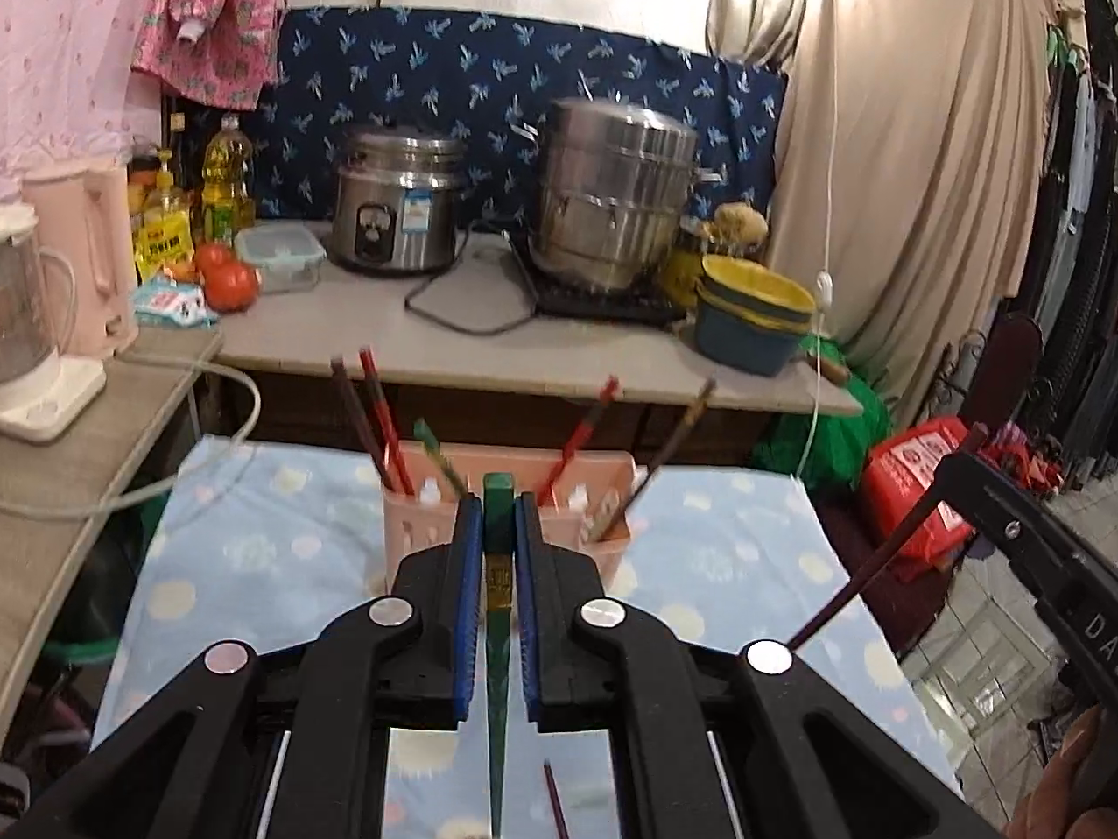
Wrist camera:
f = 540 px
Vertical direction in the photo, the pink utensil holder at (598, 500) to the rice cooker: up.
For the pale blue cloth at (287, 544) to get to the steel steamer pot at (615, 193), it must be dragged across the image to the right.
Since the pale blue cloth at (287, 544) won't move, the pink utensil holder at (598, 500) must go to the left in the image to meet it.
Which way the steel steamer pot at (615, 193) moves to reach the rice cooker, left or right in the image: left.
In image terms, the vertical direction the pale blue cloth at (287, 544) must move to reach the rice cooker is up.
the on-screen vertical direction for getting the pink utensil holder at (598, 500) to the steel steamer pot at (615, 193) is up
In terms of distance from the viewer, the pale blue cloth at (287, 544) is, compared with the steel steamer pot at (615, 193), closer.
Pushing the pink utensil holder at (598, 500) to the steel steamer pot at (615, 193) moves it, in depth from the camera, farther
